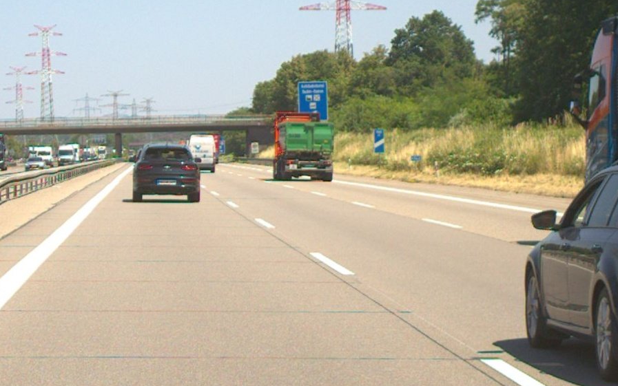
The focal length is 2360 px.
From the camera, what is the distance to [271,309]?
22305mm

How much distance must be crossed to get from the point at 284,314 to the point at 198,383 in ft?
21.2

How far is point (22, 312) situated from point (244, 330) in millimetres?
2794

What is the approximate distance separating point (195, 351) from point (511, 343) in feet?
8.92

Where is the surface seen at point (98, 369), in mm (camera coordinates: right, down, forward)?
(-1443, 1201, 16108)

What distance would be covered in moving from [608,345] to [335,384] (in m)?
2.14

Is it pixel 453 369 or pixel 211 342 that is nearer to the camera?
pixel 453 369

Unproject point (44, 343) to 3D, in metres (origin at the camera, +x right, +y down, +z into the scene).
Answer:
(-2.03, 1.15, 18.11)

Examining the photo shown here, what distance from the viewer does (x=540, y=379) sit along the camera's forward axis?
16.2 metres

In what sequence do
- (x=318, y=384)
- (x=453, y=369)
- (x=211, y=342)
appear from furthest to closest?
(x=211, y=342) → (x=453, y=369) → (x=318, y=384)

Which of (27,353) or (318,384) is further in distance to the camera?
(27,353)

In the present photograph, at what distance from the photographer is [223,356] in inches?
679

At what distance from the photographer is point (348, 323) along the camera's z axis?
2060cm

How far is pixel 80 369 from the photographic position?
16.1m

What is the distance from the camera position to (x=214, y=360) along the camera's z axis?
16.9 metres

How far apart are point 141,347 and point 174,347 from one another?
26 centimetres

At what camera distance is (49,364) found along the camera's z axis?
16.5 metres

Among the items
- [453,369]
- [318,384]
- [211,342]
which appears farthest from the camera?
[211,342]

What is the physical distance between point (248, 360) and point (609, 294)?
2649 millimetres

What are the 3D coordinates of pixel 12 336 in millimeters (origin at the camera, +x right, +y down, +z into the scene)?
(-2392, 1149, 18931)

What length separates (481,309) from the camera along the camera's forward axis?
2279 cm

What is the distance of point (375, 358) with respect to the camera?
17.2 m

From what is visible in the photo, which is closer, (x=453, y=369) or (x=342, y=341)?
(x=453, y=369)
